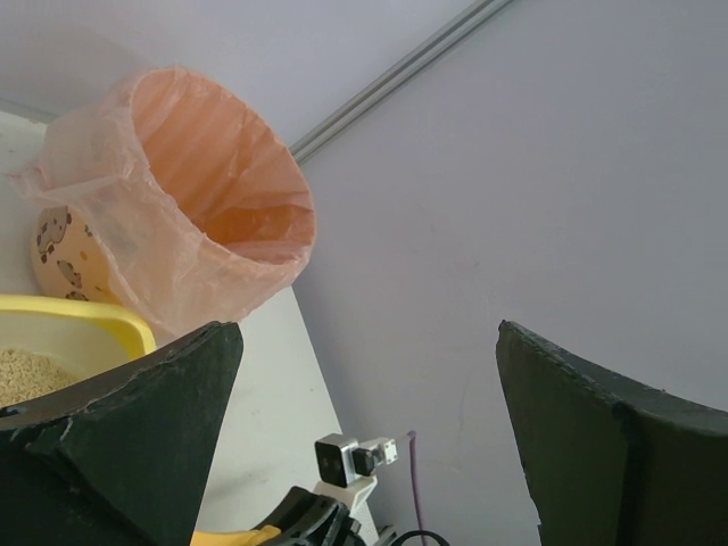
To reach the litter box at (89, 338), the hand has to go left.
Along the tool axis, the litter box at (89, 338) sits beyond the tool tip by 141 millimetres.
